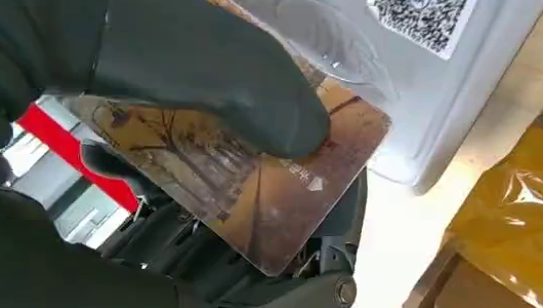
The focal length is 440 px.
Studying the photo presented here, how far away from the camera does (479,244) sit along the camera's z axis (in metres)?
0.14

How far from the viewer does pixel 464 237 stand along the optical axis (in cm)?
14.0

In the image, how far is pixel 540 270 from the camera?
132 millimetres

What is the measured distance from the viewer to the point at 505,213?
144mm

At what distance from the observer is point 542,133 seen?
0.16 metres

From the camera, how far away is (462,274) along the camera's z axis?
0.449ft

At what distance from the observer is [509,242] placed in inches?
5.42
